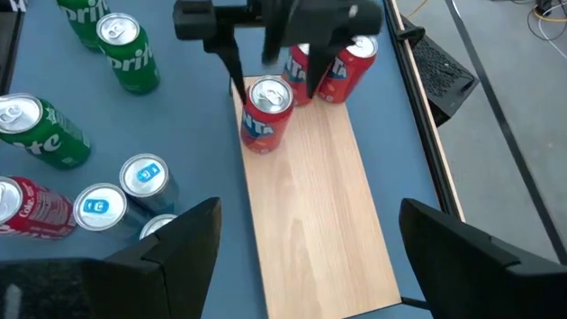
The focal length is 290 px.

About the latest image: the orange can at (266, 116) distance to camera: 36cm
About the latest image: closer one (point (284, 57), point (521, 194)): point (284, 57)
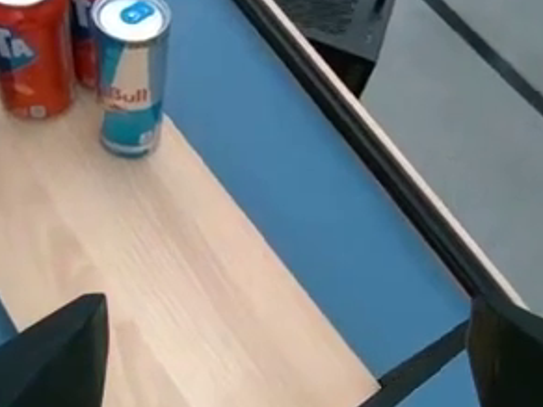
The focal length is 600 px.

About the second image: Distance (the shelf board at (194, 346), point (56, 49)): 25cm
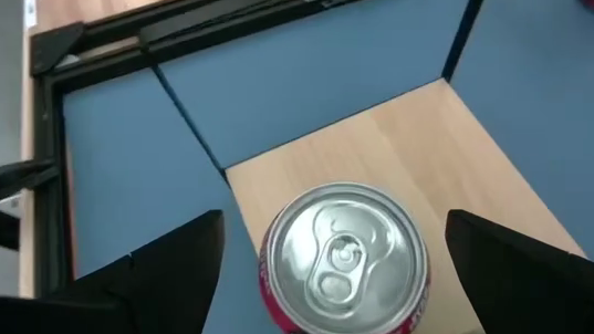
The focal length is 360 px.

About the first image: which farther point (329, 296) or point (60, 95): point (60, 95)
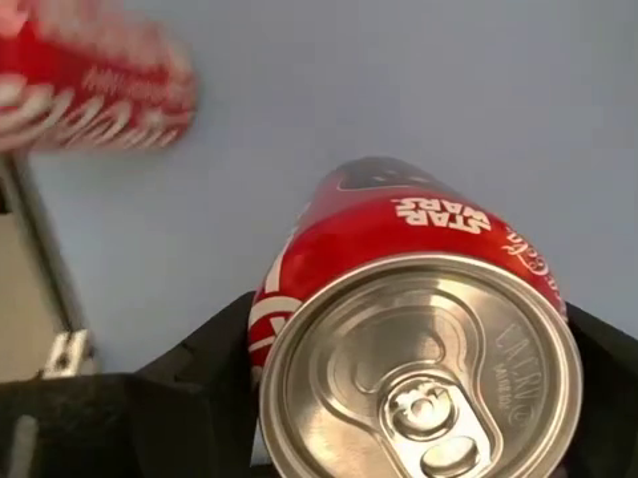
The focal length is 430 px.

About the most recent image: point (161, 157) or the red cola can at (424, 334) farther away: point (161, 157)
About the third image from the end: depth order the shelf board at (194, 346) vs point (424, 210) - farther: point (424, 210)
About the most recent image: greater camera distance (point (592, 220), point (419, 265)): point (592, 220)
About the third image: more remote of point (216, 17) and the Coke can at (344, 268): point (216, 17)
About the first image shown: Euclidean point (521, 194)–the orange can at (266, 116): 189cm
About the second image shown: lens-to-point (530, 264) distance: 166cm
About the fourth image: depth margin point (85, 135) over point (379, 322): 9cm
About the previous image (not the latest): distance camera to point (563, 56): 35cm
